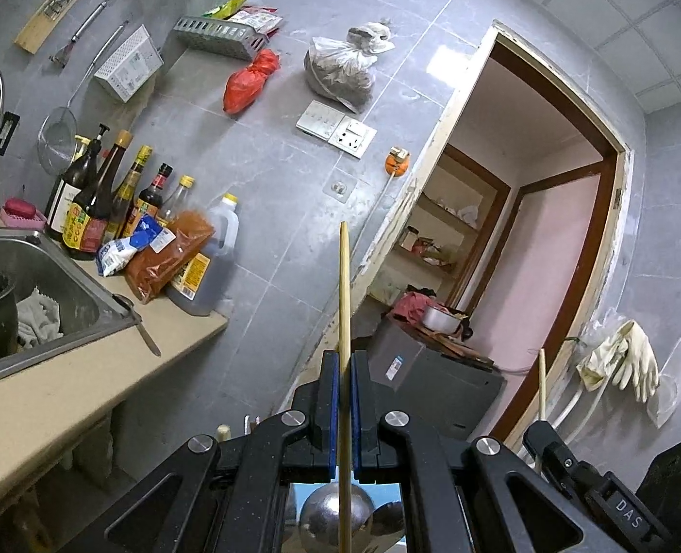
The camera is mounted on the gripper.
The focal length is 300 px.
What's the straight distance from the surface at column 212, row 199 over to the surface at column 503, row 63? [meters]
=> 1.111 m
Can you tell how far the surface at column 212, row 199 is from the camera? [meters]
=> 0.631 m
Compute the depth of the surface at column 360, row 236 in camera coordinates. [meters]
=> 0.661 m
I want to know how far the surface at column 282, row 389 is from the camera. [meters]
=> 0.670 m
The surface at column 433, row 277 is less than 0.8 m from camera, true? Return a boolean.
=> false
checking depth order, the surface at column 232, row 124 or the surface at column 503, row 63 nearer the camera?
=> the surface at column 232, row 124
